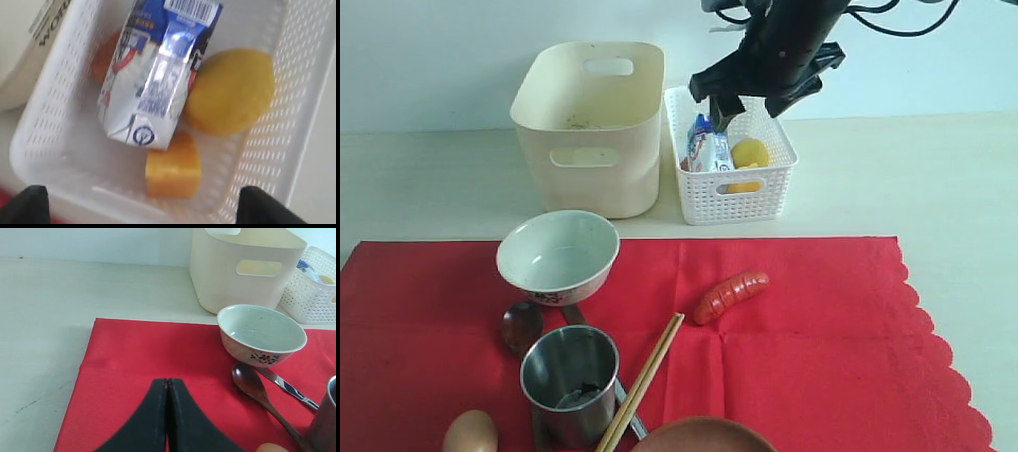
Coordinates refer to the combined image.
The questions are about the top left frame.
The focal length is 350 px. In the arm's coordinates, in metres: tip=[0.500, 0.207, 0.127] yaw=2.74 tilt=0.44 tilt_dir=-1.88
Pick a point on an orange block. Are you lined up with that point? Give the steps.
Orange block: at (172, 166)
Spot straight below the gripper: (147, 180)
Error right in the picture ≈ 0.014 m
Error up in the picture ≈ 0.009 m
Picture right, in the arm's axes = (cos(yaw), sin(yaw)) = (cos(2.74), sin(2.74)) = (-0.920, 0.391)
Picture up, in the arm's axes = (-sin(yaw), cos(yaw)) = (-0.391, -0.920)
Move = error right × picture right + error up × picture up = 0.014 × (-0.920, 0.391) + 0.009 × (-0.391, -0.920) = (-0.016, -0.003) m
New position = tip + move = (0.500, 0.207) + (-0.016, -0.003) = (0.484, 0.204) m
Distance to move = √((-0.016)² + (-0.003)²) = 0.016 m
Lined up (within 0.02 m)? 0.016 < 0.02, so yes
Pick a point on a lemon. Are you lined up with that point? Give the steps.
Lemon: at (229, 92)
Spot straight below the gripper: (147, 180)
Error right in the picture ≈ 0.051 m
Error up in the picture ≈ 0.057 m
Picture right, in the arm's axes = (cos(yaw), sin(yaw)) = (cos(2.74), sin(2.74)) = (-0.920, 0.391)
Picture up, in the arm's axes = (-sin(yaw), cos(yaw)) = (-0.391, -0.920)
Move = error right × picture right + error up × picture up = 0.051 × (-0.920, 0.391) + 0.057 × (-0.391, -0.920) = (-0.069, -0.032) m
New position = tip + move = (0.500, 0.207) + (-0.069, -0.032) = (0.431, 0.175) m
Distance to move = √((-0.069)² + (-0.032)²) = 0.076 m
Lined up (within 0.02 m)? 0.076 ≥ 0.02, so no
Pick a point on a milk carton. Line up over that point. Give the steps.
Milk carton: at (158, 64)
Spot straight below the gripper: (147, 180)
Error right in the picture ≈ 0.005 m
Error up in the picture ≈ 0.070 m
Picture right, in the arm's axes = (cos(yaw), sin(yaw)) = (cos(2.74), sin(2.74)) = (-0.920, 0.391)
Picture up, in the arm's axes = (-sin(yaw), cos(yaw)) = (-0.391, -0.920)
Move = error right × picture right + error up × picture up = 0.005 × (-0.920, 0.391) + 0.070 × (-0.391, -0.920) = (-0.032, -0.062) m
New position = tip + move = (0.500, 0.207) + (-0.032, -0.062) = (0.468, 0.145) m
Distance to move = √((-0.032)² + (-0.062)²) = 0.070 m
Lined up before the move (within 0.02 m)? 0.070 ≥ 0.02, so no
